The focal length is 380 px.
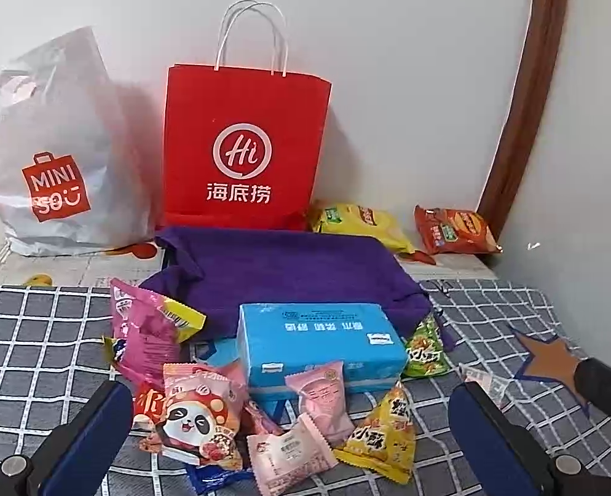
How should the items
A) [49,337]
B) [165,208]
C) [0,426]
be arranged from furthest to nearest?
[165,208] → [49,337] → [0,426]

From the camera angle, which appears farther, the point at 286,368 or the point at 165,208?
the point at 165,208

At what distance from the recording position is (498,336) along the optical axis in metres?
0.487

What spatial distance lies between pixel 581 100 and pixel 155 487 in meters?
0.883

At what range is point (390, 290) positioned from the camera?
526 mm

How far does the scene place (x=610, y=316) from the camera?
1.672 feet

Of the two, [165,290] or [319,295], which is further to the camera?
[319,295]

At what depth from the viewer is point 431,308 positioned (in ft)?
1.497

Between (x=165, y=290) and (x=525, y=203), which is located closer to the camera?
(x=165, y=290)

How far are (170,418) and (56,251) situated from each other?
385 millimetres

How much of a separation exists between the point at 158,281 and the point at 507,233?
2.450 ft

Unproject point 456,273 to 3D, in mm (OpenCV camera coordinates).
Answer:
(273, 43, 646)

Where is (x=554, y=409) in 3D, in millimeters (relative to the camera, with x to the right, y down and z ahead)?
(309, 190, 361)

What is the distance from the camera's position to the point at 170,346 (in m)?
0.326

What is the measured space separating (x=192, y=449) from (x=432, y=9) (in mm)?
747

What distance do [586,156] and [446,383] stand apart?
1.771 feet

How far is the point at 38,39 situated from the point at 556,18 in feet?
3.187

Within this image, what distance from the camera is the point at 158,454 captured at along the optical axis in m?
0.259

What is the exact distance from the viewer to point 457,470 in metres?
0.284

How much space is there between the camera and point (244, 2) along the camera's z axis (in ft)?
1.640

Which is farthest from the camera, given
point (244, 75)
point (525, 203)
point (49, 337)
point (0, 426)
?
point (525, 203)

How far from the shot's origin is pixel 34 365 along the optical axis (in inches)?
11.85

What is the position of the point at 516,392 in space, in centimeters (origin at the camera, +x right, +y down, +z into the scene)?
(25.9, 17.0, 38.4)
